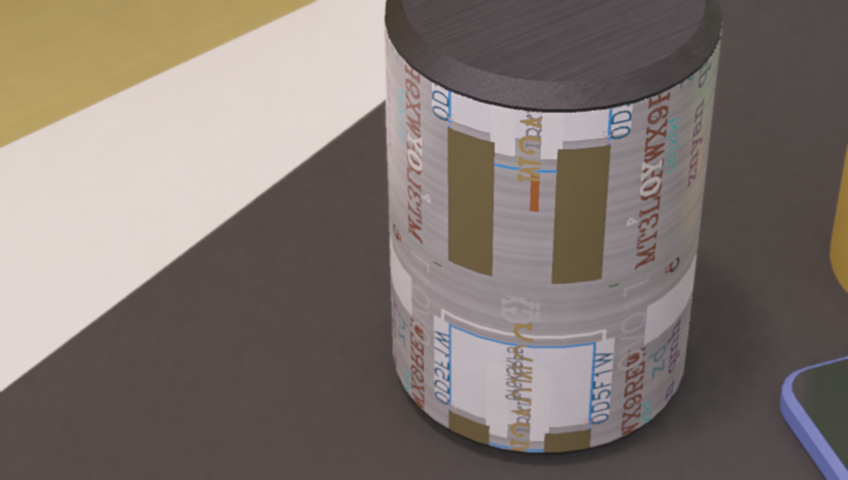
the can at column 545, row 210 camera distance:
15.4 inches.
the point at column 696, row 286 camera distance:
19.4 inches.
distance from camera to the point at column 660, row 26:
15.4 inches.
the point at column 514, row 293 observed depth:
16.1 inches.
